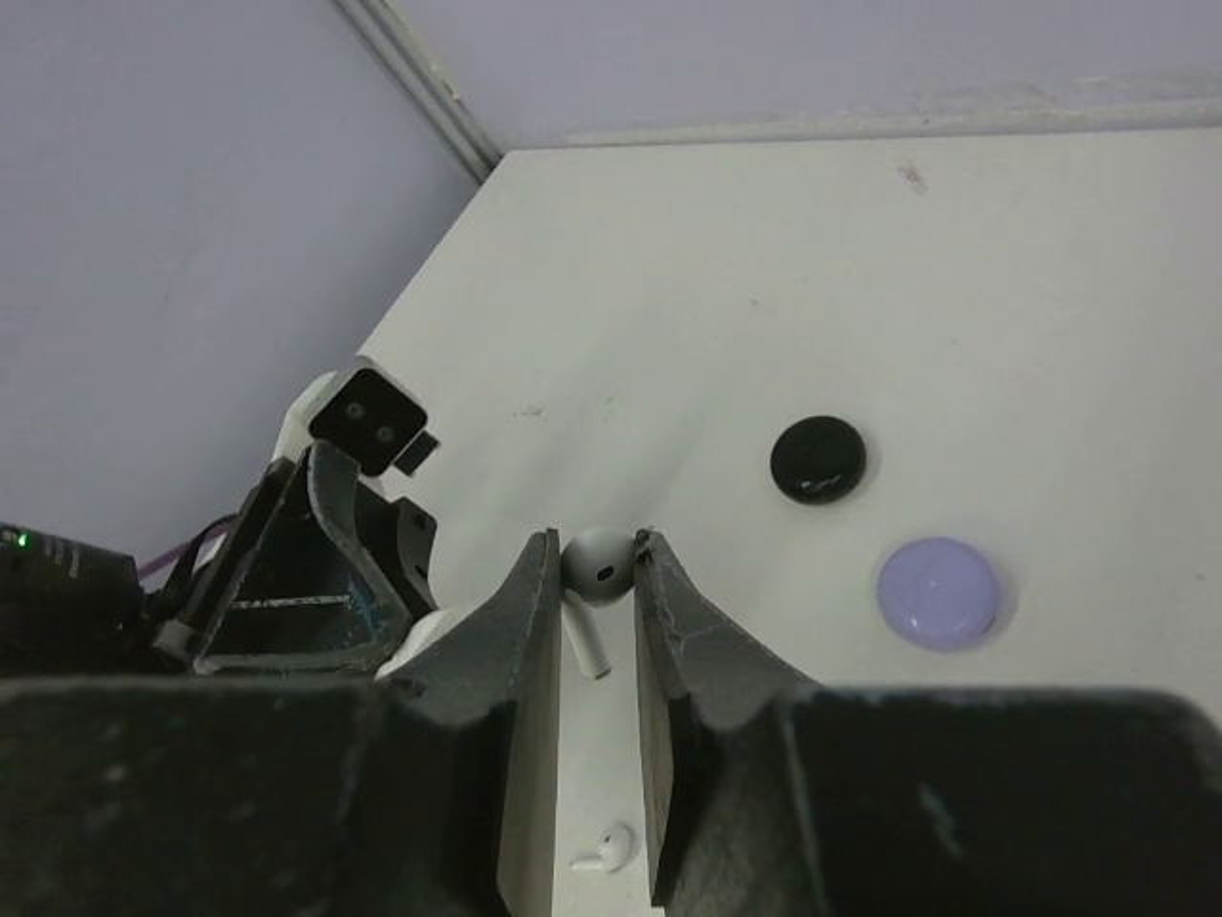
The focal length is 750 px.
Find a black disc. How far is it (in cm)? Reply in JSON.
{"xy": [821, 449], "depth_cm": 37.9}
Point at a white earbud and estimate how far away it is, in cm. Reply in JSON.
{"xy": [617, 849], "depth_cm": 33.6}
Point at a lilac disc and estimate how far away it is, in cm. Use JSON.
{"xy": [940, 591], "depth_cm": 30.9}
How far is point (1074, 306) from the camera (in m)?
0.367
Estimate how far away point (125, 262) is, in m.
0.605
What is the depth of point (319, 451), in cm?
28.8
